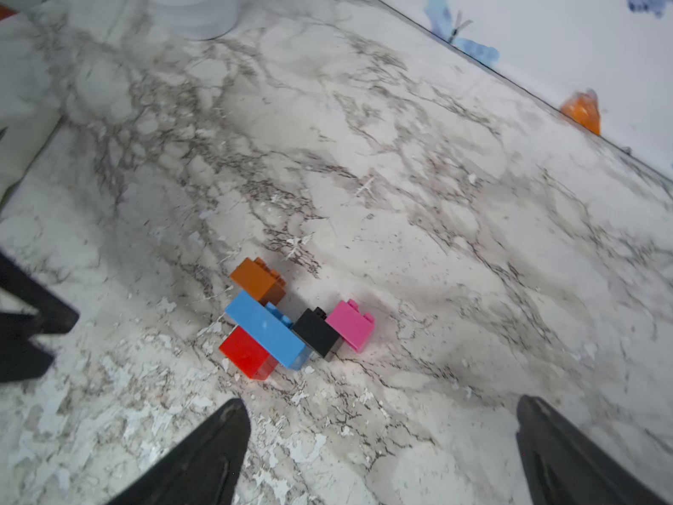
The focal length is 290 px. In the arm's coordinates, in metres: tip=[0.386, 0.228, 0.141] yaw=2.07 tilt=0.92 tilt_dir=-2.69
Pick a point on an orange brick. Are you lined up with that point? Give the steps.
Orange brick: at (259, 281)
Going straight down, the gripper lands at: (367, 409)
Gap right in the image: about -0.086 m
Gap up in the image: about 0.081 m
Image right, in the arm's axes = (cos(yaw), sin(yaw)) = (cos(2.07), sin(2.07)) = (-0.479, 0.878)
Image up, in the arm's axes = (-sin(yaw), cos(yaw)) = (-0.878, -0.479)
Move = gap right * image right + gap up * image up = -0.086 * (-0.479, 0.878) + 0.081 * (-0.878, -0.479) = (-0.030, -0.114) m
Target = tip + move = (0.386, 0.228) + (-0.030, -0.114) = (0.356, 0.114) m
Distance to move = sqrt((-0.030)^2 + (-0.114)^2) = 0.118 m
Lined up (within 0.02 m)? 0.118 >= 0.02, so no
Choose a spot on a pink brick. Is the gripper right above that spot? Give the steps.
Pink brick: at (353, 325)
Going straight down, the gripper lands at: (367, 409)
Gap right in the image: about -0.013 m
Gap up in the image: about 0.051 m
Image right, in the arm's axes = (cos(yaw), sin(yaw)) = (cos(2.07), sin(2.07)) = (-0.479, 0.878)
Image up, in the arm's axes = (-sin(yaw), cos(yaw)) = (-0.878, -0.479)
Move = gap right * image right + gap up * image up = -0.013 * (-0.479, 0.878) + 0.051 * (-0.878, -0.479) = (-0.039, -0.036) m
Target = tip + move = (0.386, 0.228) + (-0.039, -0.036) = (0.347, 0.192) m
Distance to move = sqrt((-0.039)^2 + (-0.036)^2) = 0.053 m
Lined up (within 0.02 m)? 0.053 >= 0.02, so no
